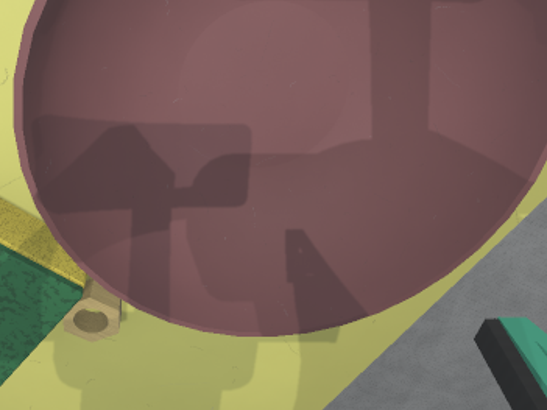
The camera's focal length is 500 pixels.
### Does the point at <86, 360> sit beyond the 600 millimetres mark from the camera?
no

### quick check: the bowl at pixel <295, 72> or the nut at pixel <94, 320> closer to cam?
the bowl

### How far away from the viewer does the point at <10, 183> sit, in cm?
23.6 centimetres

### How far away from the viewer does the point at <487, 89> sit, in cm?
21.4 centimetres

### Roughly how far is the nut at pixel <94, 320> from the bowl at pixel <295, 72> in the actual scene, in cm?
18.1 centimetres

